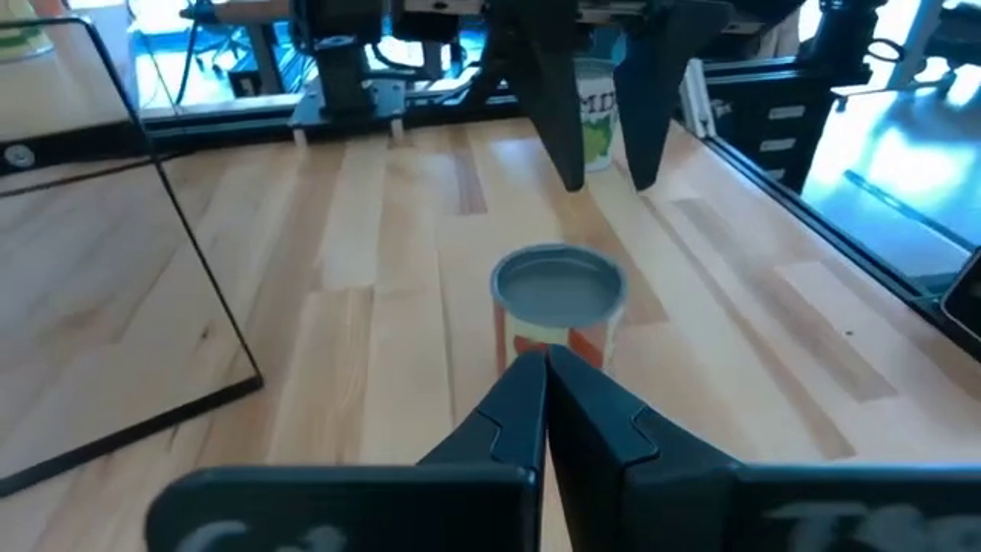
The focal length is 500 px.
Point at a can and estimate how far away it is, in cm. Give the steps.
Pixel: (557, 281)
Edges: (495, 310), (624, 302)
Span in pixels = √((624 - 495)² + (310 - 302)²) = 129 px
Actual span ≈ 5.9 cm
Distance from the camera = focal length × actual span / span in pixels = 500 × 5.9 / 129 = 22.9 cm
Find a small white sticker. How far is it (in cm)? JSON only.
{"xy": [788, 112], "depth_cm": 60.5}
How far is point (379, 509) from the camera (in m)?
0.036
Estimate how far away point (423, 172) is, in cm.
47.2
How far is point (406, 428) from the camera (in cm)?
24.0
